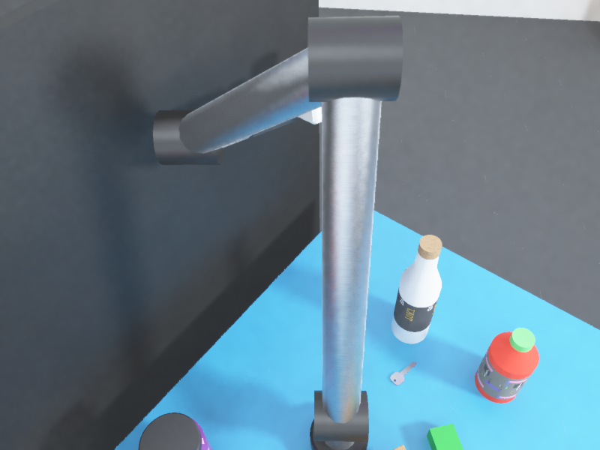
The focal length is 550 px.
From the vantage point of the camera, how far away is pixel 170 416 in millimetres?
711

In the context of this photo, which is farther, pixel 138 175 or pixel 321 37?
pixel 138 175

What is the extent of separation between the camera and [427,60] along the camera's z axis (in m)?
2.595

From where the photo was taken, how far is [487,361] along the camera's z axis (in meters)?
0.786

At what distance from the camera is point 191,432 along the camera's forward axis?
2.289ft

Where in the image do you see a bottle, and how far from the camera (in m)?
(418,293), 0.782 m

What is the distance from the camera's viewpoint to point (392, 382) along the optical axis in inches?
33.48

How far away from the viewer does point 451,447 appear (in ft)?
2.490

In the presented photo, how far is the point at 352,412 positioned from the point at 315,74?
44.6 centimetres

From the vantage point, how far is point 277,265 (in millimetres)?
1181

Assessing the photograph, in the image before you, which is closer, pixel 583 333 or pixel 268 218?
pixel 583 333

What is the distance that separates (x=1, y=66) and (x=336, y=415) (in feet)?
1.728

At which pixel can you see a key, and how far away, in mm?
(400, 376), 854 mm

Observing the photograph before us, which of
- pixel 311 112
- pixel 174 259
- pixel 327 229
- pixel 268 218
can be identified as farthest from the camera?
pixel 268 218

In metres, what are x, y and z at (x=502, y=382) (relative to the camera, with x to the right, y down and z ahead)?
(0.287, 0.223, 0.774)

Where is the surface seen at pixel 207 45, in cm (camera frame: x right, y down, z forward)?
(-11.7, -22.8, 69.2)

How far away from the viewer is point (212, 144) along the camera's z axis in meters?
0.584

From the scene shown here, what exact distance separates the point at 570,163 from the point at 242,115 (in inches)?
77.50

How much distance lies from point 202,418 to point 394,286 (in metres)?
0.389
